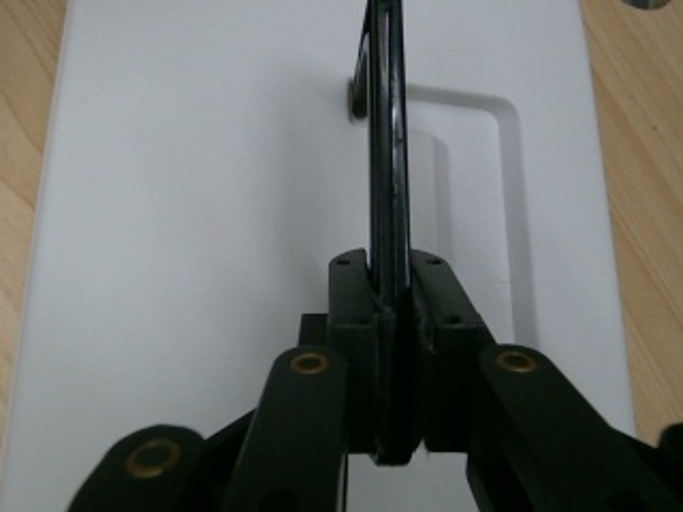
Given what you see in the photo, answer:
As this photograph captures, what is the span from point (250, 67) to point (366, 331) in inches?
4.00

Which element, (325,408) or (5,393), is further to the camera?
(5,393)

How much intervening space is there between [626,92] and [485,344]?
0.636 ft

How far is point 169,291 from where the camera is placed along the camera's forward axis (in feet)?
0.403

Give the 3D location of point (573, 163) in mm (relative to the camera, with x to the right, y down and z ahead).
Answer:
(81, -33, 161)

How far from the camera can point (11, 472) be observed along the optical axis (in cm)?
10.8

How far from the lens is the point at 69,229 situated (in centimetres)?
12.2

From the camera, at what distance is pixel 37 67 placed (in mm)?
155

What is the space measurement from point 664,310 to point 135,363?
0.200m

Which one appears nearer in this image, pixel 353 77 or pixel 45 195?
pixel 45 195

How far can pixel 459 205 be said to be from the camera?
0.154 meters

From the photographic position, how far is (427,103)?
15.9 centimetres

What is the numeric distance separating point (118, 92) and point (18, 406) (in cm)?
8.6

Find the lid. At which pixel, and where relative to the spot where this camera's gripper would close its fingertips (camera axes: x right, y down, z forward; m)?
(214, 214), offset (-0.045, -0.018, 0.018)

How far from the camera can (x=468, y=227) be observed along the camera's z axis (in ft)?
0.502

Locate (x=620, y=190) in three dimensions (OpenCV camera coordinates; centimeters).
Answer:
(12.0, -2.8, 19.7)

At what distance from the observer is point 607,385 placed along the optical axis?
14.5cm

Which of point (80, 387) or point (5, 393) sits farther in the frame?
point (5, 393)
